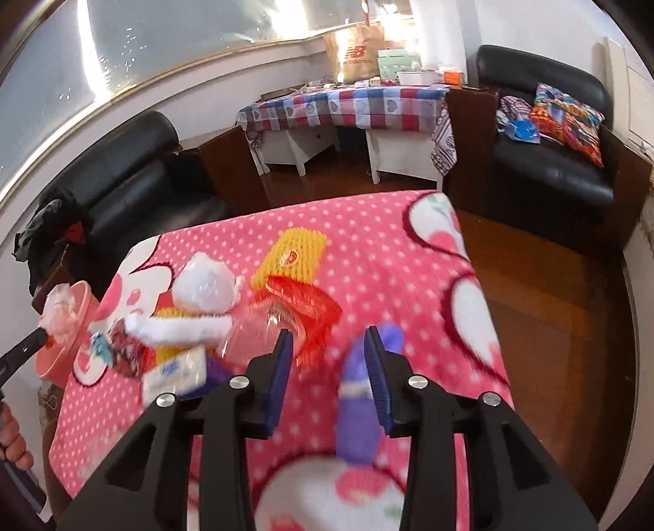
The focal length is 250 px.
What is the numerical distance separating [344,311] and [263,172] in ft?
5.824

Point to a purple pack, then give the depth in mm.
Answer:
(360,409), 132 mm

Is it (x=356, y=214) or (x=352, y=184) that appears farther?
(x=352, y=184)

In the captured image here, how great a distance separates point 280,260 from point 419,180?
3.995 feet

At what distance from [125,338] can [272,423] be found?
0.198m

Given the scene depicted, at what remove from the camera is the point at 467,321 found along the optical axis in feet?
0.541

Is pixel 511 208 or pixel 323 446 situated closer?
pixel 323 446

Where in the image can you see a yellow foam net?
[294, 254]

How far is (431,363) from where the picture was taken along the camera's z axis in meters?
0.160

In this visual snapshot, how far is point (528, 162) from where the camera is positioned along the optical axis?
623mm

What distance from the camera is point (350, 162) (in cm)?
158.5

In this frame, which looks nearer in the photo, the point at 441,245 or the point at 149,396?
the point at 149,396

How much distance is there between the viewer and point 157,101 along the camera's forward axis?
0.930 metres

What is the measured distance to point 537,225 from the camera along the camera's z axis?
0.757 m

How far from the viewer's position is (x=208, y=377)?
0.378 feet

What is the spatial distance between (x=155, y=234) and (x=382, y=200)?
807 mm

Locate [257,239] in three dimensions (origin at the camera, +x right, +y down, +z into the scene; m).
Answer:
(-0.085, -0.032, 0.301)

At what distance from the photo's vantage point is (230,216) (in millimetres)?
807

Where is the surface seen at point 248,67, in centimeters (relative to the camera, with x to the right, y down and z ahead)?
(-53.7, -135.3, 126.9)
